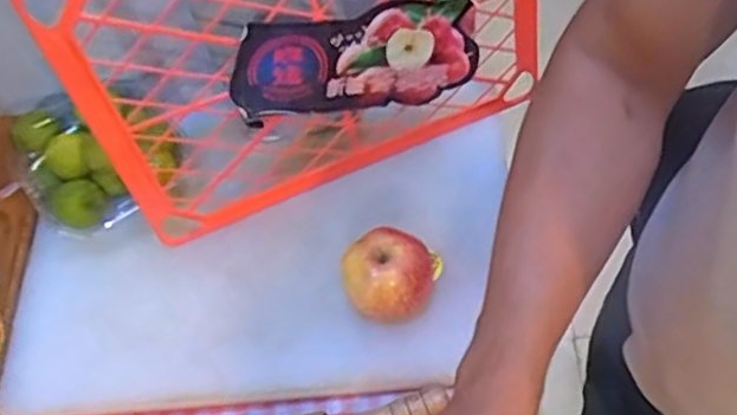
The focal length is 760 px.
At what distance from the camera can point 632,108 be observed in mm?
435

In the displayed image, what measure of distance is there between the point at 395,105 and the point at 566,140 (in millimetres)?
261

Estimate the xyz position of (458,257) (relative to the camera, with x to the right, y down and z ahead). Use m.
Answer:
(0.078, 0.043, 0.654)

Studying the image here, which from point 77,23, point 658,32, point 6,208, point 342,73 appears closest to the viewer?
point 658,32

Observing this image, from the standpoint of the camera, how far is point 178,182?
660 mm

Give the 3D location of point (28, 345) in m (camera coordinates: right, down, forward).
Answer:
(-0.290, 0.119, 0.672)

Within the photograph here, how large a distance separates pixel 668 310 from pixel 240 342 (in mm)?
367

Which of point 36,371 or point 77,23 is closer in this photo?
point 77,23

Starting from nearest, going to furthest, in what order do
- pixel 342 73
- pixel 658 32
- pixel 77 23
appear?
pixel 658 32 → pixel 77 23 → pixel 342 73

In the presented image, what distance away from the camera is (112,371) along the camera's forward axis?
25.73 inches

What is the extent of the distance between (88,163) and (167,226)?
3.93 inches

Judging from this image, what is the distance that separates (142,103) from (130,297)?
0.621ft

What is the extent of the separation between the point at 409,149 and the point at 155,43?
0.25 metres

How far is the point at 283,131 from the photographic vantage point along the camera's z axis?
0.65 m

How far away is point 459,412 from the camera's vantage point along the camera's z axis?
17.01 inches

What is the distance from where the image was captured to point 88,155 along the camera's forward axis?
2.337 ft

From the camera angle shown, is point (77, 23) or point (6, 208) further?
point (6, 208)

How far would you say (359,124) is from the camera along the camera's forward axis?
672mm

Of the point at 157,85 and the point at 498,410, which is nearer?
the point at 498,410

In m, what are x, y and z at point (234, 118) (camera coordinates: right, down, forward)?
(-0.107, -0.071, 0.623)

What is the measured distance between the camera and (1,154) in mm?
776

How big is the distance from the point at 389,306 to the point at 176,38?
0.838 feet

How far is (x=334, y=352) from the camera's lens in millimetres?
643
